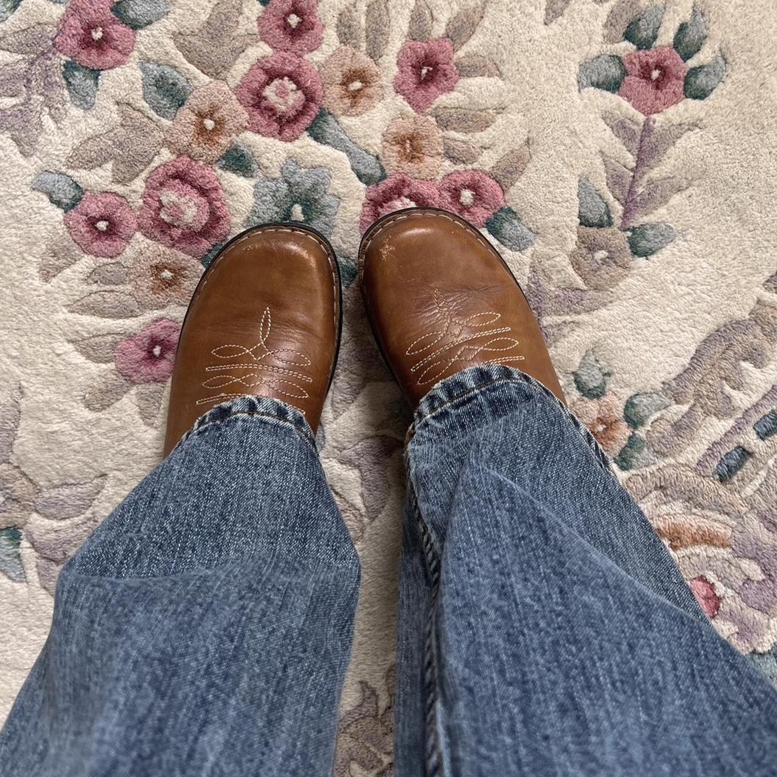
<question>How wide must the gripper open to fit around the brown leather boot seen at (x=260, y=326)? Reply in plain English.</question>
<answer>4.1 inches wide.</answer>
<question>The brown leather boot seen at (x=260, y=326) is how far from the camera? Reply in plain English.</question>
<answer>The depth is 23.7 inches.</answer>
